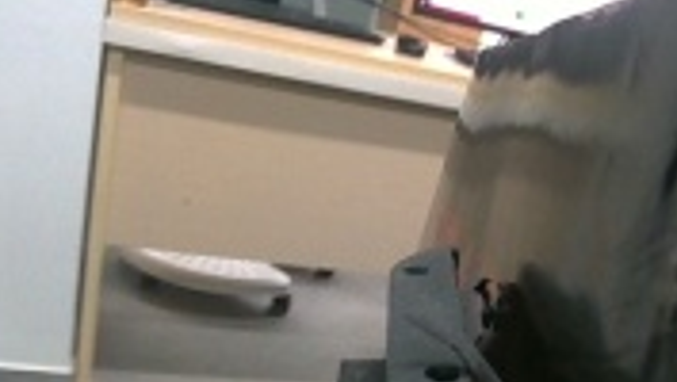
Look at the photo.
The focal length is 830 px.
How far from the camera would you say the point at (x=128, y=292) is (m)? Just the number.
2.05
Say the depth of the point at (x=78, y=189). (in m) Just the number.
1.45
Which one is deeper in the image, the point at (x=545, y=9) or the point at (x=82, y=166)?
point at (x=545, y=9)
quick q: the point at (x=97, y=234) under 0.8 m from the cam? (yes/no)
No.
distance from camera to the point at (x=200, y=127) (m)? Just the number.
1.47
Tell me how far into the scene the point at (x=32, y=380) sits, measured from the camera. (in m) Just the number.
1.52
